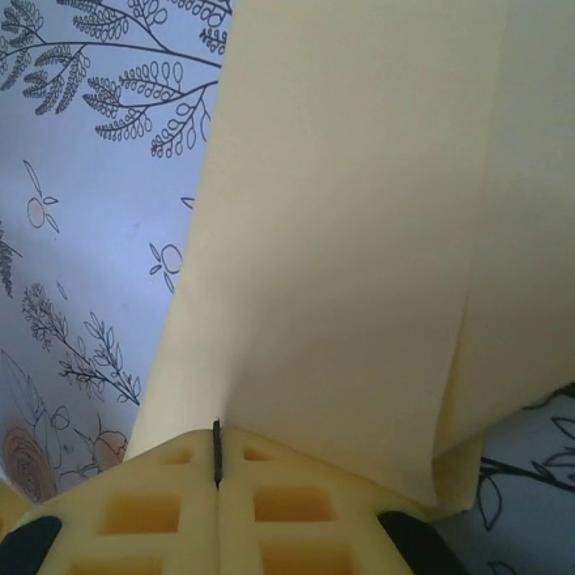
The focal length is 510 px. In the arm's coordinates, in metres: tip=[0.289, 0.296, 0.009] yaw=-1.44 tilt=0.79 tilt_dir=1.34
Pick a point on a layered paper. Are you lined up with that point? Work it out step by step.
Layered paper: at (353, 237)
Where the gripper would land, going straight down: (219, 455)
Offset right in the picture ≈ 0.027 m
Offset up in the picture ≈ 0.043 m
Picture right, in the arm's axes = (cos(yaw), sin(yaw)) = (cos(-1.44), sin(-1.44)) = (0.130, -0.991)
Picture up, in the arm's axes = (-sin(yaw), cos(yaw)) = (0.991, 0.130)
Move = offset right * picture right + offset up * picture up = 0.027 * (0.130, -0.991) + 0.043 * (0.991, 0.130) = (0.046, -0.021) m
New position = tip + move = (0.289, 0.296) + (0.046, -0.021) = (0.335, 0.275) m
Length of the move = sqrt(0.046^2 + (-0.021)^2) = 0.051 m
Lined up (within 0.02 m)? 0.051 >= 0.02, so no
